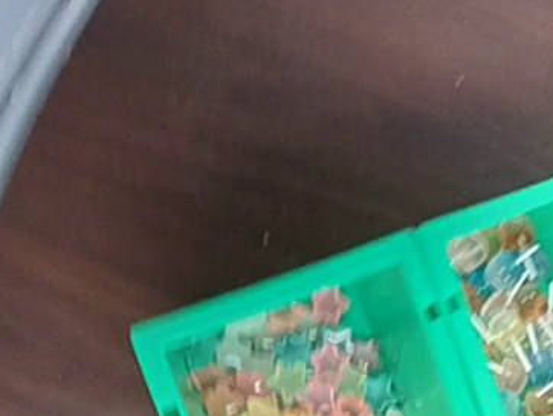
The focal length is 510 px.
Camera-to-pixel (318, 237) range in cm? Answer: 28.3 cm
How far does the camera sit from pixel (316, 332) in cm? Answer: 26.1 cm
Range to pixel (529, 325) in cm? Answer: 27.3 cm
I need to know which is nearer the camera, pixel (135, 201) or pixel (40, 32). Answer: Pixel (135, 201)
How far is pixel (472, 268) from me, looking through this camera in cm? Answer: 27.5 cm
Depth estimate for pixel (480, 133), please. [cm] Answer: 31.1 cm
